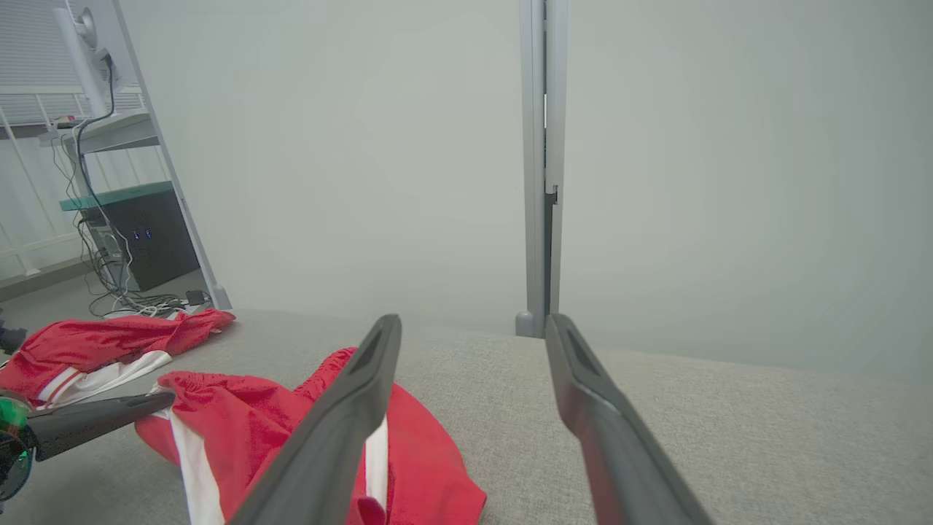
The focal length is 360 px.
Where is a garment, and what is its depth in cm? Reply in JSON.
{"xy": [79, 358], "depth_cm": 38.8}
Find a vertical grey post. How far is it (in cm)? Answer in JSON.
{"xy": [529, 319], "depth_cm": 77.6}
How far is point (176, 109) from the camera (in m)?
0.893
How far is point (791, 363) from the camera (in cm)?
61.4
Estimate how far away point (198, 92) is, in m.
0.849
